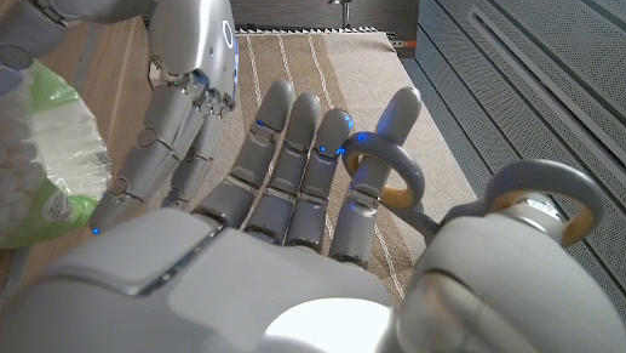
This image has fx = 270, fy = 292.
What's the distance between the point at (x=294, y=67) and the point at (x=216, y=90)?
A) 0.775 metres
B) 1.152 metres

A

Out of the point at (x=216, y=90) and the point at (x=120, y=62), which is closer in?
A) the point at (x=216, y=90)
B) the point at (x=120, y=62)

A

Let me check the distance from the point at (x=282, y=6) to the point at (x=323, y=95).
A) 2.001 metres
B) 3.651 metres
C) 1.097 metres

C

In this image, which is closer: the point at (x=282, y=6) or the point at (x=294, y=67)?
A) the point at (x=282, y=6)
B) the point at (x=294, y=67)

B

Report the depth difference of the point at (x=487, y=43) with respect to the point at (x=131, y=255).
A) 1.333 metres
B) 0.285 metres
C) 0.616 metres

A

